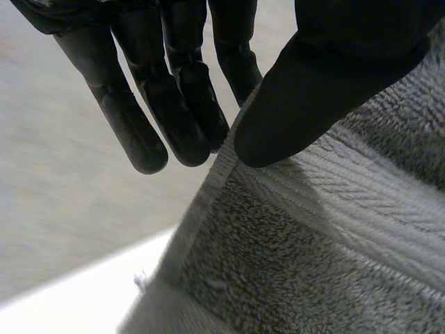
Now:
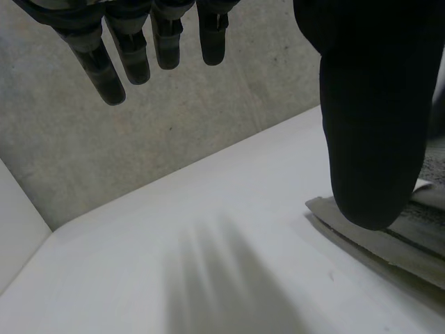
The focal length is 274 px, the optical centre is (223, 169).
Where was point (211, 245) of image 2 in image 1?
out of view
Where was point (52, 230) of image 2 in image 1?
out of view
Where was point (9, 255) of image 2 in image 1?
out of view
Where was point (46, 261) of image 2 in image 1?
out of view
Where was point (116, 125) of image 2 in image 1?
[19, 199]
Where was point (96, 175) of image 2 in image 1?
out of view
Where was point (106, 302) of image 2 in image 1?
out of view
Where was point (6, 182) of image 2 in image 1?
out of view
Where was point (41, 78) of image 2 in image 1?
out of view
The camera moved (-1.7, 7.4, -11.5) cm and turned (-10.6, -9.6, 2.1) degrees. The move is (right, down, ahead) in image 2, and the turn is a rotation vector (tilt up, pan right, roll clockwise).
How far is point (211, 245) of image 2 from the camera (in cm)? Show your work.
Same point in image 1: out of view, so can't triangulate
Depth by eye: about 31.1 cm
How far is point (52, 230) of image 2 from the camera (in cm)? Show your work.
Same point in image 1: out of view, so can't triangulate
Depth by eye: about 65.3 cm
